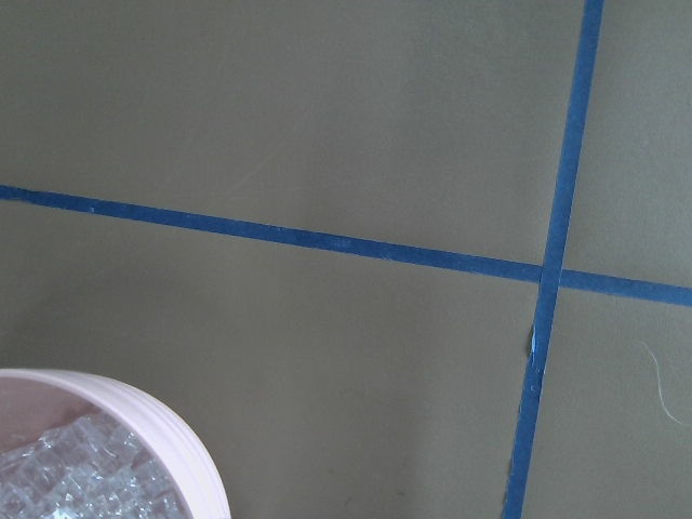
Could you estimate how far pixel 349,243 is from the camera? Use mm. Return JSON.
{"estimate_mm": 302}
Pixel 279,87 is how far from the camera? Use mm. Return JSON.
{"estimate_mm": 311}
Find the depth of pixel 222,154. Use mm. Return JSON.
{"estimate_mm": 316}
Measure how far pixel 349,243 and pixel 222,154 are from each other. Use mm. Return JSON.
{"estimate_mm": 100}
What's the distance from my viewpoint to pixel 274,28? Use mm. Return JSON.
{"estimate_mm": 312}
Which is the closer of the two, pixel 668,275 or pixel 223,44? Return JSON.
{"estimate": "pixel 668,275"}
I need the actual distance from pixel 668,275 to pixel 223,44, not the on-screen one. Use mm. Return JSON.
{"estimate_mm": 297}
